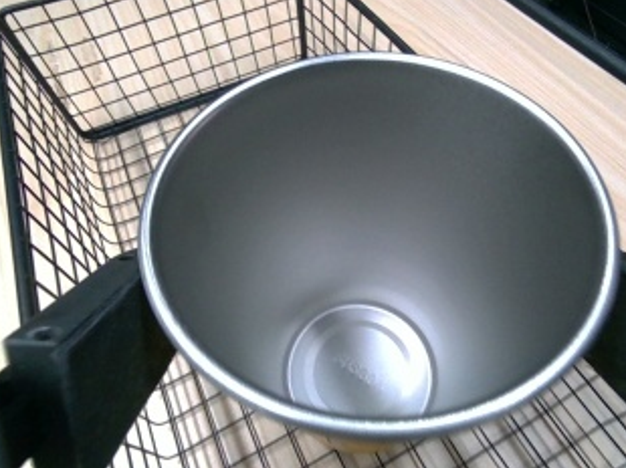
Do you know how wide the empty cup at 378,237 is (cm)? 7.3 cm
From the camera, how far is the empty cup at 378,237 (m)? 0.110 m
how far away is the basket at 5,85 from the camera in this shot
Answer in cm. 16.0 cm
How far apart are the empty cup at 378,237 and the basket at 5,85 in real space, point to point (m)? 0.151 m
